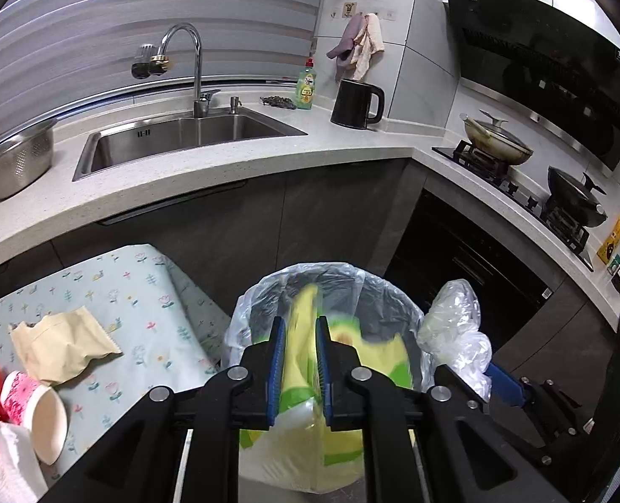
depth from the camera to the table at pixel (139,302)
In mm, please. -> Estimated at 258mm.
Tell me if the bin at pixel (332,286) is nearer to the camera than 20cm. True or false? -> False.
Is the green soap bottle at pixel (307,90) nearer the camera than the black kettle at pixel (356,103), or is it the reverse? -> Looks like the black kettle.
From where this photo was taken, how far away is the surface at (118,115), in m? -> It's 0.604m away.
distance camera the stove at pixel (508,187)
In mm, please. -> The camera is 729mm from the stove at pixel (508,187).
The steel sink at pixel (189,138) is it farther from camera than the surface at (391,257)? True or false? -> False.
